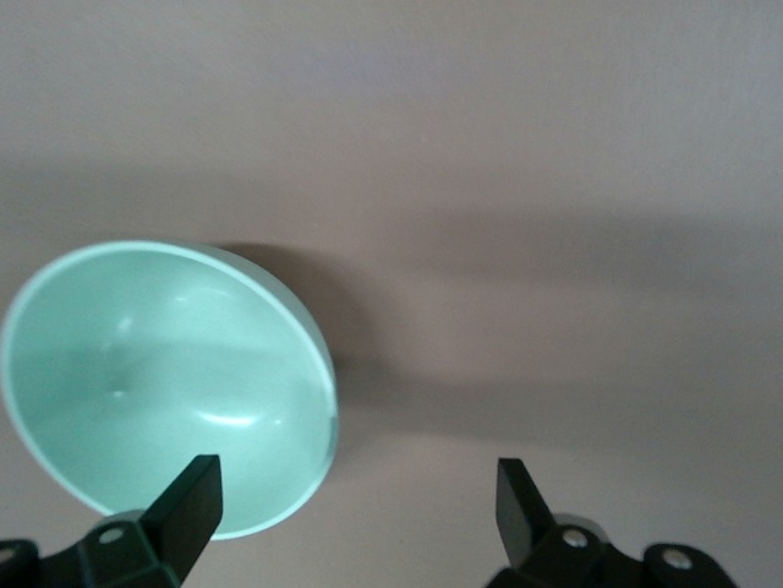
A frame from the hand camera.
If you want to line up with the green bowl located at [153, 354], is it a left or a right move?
left
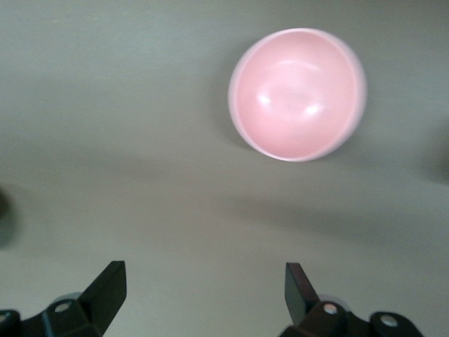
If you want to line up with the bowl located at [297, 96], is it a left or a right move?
right
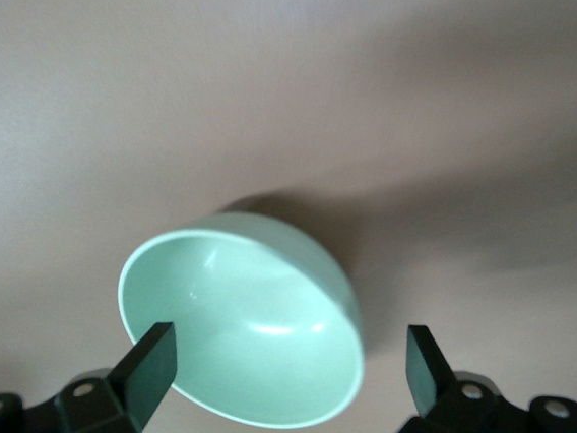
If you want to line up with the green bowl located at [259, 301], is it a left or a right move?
left
